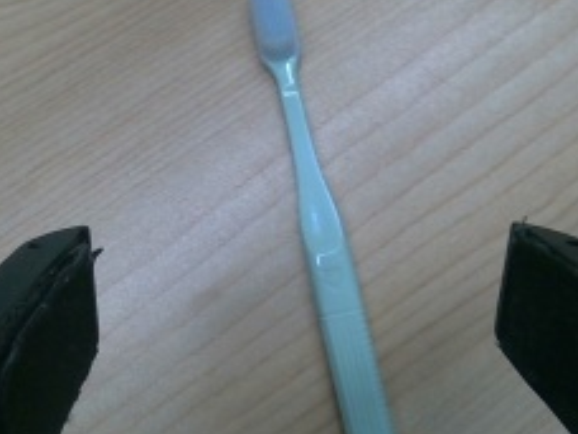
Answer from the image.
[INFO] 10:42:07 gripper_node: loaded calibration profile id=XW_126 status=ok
**Tell me how far into the scene the toothbrush at pixel (x=325, y=252) sits, measured from the camera. Use inches.**
~6.2 inches

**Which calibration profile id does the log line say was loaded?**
The loaded calibration profile id is XW_126.

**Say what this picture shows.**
A pale blue-green toothbrush lies on a light wood-grain surface, with dark gripper fingers at the left and right edges.

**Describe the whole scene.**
A light blue-green toothbrush rests on a pale surface with a wood-grain pattern, its bristle end toward the top of the view. Two black gripper fingers reach in from the left and right edges. Nothing else is lying on the visible part of the surface.

**How far into the scene is point (x=505, y=72), counting from the camera? Use inches.**
~6.6 inches

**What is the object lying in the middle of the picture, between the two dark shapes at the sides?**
It is a toothbrush.

**Give me the depth of point (x=503, y=417). Use inches.**
~6.1 inches

